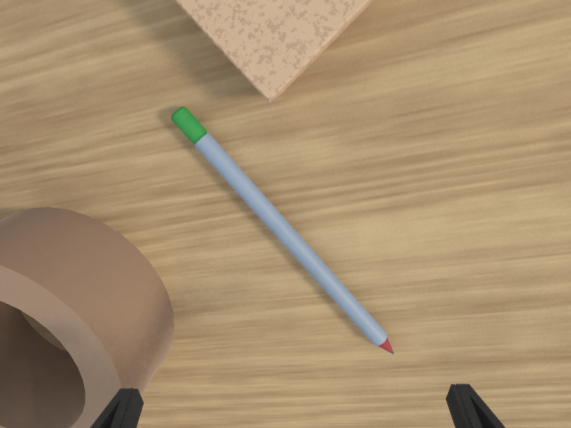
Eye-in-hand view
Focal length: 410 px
What distance is the point at <547, 353> from the camera at? A rough figure will do.
18 centimeters
what is distance of the pen at <279, 226> to the camera
A rough figure will do.
17 centimeters
Say which is more distant from the camera: the point at <490, 47> or the point at <340, 185>.
The point at <340, 185>
What's the distance between the point at <547, 353> and the pen at <279, 226>? A rough figure will do.
13 centimeters
Determine whether the point at <143, 275> is positioned at a distance of less than 26 centimeters from the camera.
Yes
